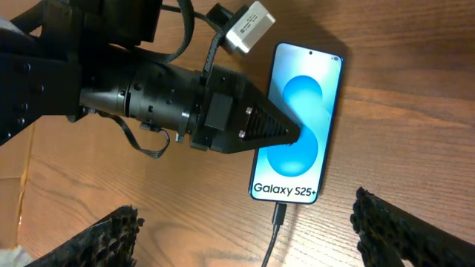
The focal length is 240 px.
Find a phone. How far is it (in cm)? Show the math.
Position in the image: (289, 164)
Opposite edges: (282, 201), (309, 49)
Apparent size = √((309 − 282)² + (201 − 49)²) = 154 px
True size ≈ 15.7 cm
Distance = focal length × true size / apparent size = 240 × 15.7 / 154 = 24.5 cm
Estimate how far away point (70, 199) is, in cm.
56.4
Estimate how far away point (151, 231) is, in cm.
40.4
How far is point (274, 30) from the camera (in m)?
0.311
